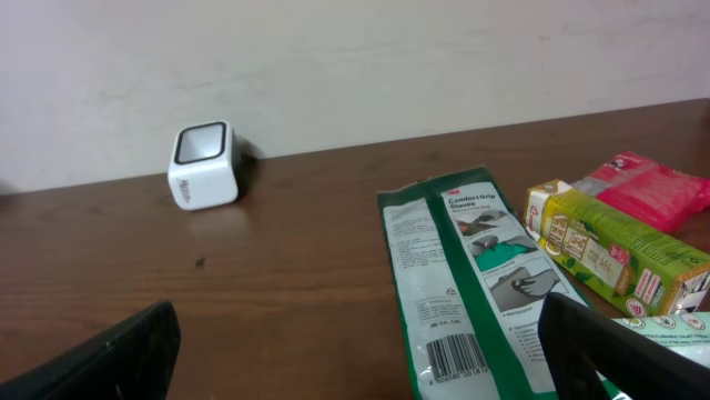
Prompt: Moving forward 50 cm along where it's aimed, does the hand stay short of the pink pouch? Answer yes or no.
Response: no

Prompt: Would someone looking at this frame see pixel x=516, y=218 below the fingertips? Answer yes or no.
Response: no

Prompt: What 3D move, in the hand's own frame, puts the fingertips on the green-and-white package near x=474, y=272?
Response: right 10.5 cm, down 11.6 cm, forward 18.5 cm

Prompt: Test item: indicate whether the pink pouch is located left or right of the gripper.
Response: right

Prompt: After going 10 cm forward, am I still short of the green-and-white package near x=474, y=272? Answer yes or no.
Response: yes

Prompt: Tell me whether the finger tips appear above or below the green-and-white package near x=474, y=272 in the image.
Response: below

